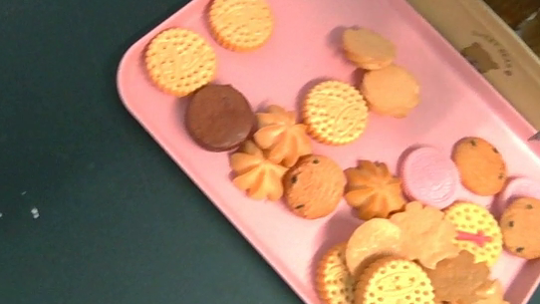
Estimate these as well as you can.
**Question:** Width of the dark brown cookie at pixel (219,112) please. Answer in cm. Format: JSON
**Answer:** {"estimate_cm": 4.4}

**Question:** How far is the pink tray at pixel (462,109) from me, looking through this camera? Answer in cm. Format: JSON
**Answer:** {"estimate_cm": 33.2}

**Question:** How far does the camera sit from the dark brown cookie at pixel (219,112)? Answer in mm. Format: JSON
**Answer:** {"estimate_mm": 280}

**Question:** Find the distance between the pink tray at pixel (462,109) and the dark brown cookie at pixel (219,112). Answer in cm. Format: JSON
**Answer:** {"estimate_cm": 19.4}

